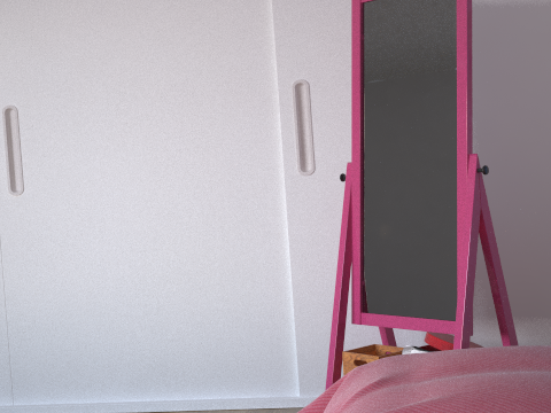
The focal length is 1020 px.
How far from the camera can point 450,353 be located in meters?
2.25

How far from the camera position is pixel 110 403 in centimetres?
388

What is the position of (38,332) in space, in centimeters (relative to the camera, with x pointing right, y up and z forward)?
(-92, -49, 392)

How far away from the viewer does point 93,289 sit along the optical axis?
388 cm

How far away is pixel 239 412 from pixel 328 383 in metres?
0.52

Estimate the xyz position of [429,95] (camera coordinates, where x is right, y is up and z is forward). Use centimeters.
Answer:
(48, 35, 319)

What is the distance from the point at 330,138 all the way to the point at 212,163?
0.45m

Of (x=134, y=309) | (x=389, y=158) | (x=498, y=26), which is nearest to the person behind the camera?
(x=389, y=158)

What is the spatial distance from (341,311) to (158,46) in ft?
4.01

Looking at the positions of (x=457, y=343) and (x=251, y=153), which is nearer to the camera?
(x=457, y=343)

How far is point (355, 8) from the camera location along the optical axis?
135 inches

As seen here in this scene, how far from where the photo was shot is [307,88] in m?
3.70

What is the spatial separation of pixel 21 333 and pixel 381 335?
1409 millimetres

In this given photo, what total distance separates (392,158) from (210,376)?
1138 mm

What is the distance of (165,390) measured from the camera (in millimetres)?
3854

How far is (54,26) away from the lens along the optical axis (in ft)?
12.6

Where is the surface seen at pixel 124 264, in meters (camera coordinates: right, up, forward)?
(-0.57, -0.22, 3.85)

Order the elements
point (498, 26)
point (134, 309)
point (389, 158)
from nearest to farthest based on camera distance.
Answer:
1. point (389, 158)
2. point (498, 26)
3. point (134, 309)

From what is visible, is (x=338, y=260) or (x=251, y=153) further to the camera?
(x=251, y=153)

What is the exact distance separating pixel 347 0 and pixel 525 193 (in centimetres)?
93

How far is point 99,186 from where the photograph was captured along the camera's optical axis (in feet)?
12.6

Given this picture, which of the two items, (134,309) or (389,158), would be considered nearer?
(389,158)

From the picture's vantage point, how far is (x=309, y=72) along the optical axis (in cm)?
370
